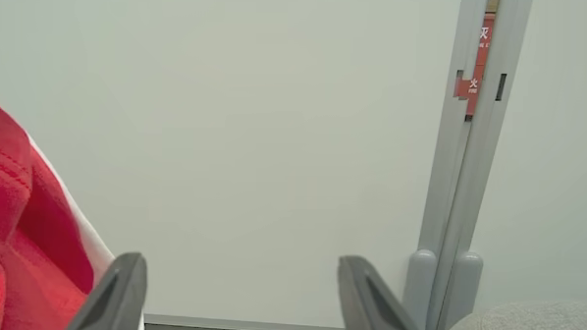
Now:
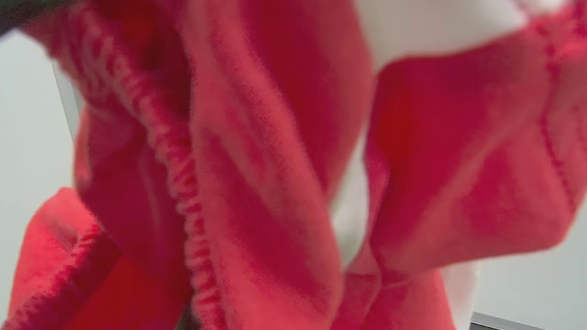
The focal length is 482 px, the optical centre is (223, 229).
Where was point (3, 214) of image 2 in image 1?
out of view
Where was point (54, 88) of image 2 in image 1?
out of view
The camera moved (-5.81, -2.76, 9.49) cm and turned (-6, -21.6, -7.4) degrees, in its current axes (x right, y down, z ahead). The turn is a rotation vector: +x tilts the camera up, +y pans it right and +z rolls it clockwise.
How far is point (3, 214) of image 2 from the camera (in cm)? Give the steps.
Same point in image 1: out of view, so can't triangulate
Depth ≈ 72.3 cm
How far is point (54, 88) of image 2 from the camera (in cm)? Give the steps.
Same point in image 1: out of view, so can't triangulate
Depth ≈ 75.1 cm
